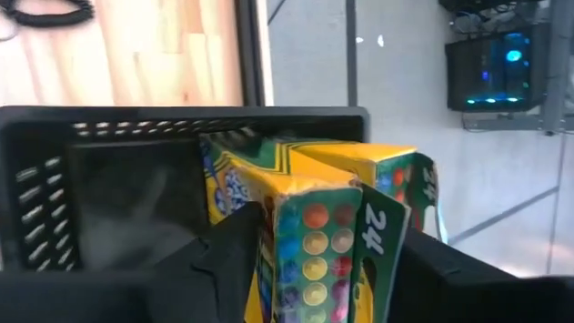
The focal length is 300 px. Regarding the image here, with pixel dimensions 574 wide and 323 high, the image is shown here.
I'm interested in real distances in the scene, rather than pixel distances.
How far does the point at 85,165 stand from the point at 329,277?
116mm

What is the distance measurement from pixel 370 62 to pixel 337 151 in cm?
164.0

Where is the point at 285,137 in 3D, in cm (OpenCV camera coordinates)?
(-0.1, -1.2, 15.0)

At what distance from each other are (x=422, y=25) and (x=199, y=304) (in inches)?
84.17

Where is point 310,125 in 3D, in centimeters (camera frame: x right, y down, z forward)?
(1.3, -1.9, 15.8)

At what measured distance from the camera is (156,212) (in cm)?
15.0

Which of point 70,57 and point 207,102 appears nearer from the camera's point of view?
point 70,57

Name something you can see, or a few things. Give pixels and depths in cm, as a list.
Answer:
- yellow-and-green crayon box (314,235): 8.2 cm

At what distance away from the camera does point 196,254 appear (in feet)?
0.21

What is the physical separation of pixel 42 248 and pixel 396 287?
0.12 meters

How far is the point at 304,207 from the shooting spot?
8.0cm

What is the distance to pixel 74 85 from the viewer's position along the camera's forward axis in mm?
251

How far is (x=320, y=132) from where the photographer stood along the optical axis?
0.538ft

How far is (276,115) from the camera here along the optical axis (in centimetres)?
12.9

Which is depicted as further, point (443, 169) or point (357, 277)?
point (443, 169)

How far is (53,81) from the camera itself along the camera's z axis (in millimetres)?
243

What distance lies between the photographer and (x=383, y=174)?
0.10 metres

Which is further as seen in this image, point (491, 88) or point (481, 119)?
point (481, 119)
